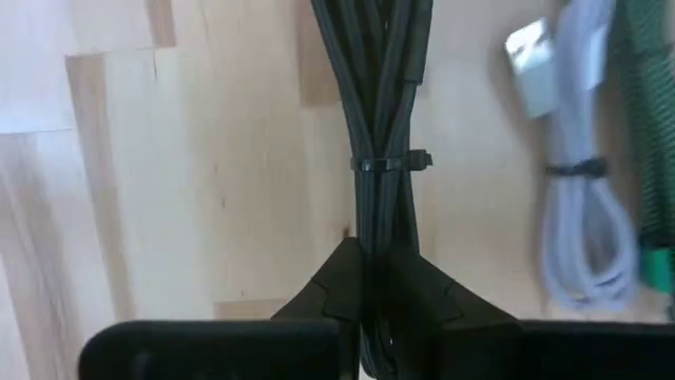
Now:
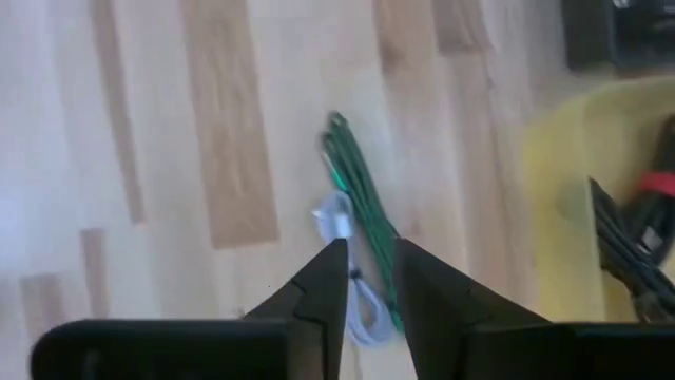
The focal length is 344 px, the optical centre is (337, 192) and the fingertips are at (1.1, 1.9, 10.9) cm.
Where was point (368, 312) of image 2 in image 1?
[602, 238]
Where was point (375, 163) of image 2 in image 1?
out of view
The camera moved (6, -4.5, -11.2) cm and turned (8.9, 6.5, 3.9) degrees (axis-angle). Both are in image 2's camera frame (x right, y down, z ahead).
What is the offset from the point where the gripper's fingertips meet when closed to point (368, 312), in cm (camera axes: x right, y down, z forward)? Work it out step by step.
In image 1: (602, 238)
Lens distortion: small
Corrected for the turn = (602, 238) rotated by (-8.9, -6.5, -3.9) degrees = (555, 272)
Disparity in x = 555 - 368 = 187 px
Pixels from centre = 555 - 337 = 218 px
Depth = (focal length * move right - pixels from centre * move ahead) / disparity = (344 * 6 - 218 * (-11.2)) / 187 = (2064 - (-2441.6)) / 187 = 4505.6 / 187 = 24.1 cm
Right of the camera = (x - centre x) * depth / focal length = (368 - 337) * 24.1 / 344 = 2.2 cm
Down from the camera = (y - centre y) * depth / focal length = (312 - 192) * 24.1 / 344 = 8.4 cm
Offset = (right, down, depth) - fingertips = (2.2, 8.4, 24.1) - (1.1, 1.9, 10.9) = (1.1, 6.5, 13.2) cm
Between the fingers? no
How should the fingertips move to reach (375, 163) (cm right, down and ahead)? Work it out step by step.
In image 1: out of view, so can't triangulate
Estimated depth ~ 24.5 cm
Right of the camera = (x - centre x) * depth / focal length = (375 - 337) * 24.5 / 344 = 2.7 cm
Down from the camera = (y - centre y) * depth / focal length = (163 - 192) * 24.5 / 344 = -2.1 cm
Offset = (right, down, depth) - fingertips = (2.7, -2.1, 24.5) - (1.1, 1.9, 10.9) = (1.6, -4.0, 13.6) cm
Between the fingers? no
